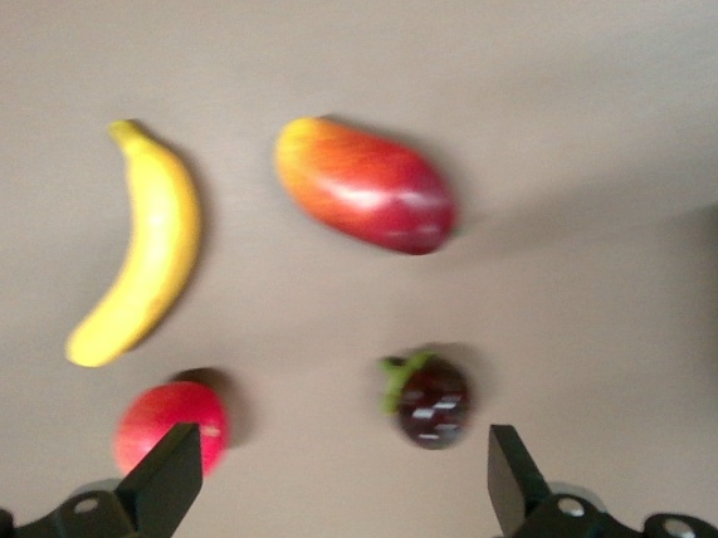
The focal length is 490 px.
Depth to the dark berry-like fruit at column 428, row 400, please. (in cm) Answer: 31.7 cm.
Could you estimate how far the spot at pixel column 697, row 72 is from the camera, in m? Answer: It's 0.284 m away.
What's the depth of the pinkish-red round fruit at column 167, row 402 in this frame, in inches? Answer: Looks like 13.9 in.
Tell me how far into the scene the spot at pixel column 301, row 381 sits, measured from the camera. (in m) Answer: Estimated at 0.386 m.
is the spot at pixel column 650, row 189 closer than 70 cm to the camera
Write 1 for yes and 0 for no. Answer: 1
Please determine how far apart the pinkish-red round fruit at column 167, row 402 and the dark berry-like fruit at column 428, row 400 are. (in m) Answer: Approximately 0.186 m.
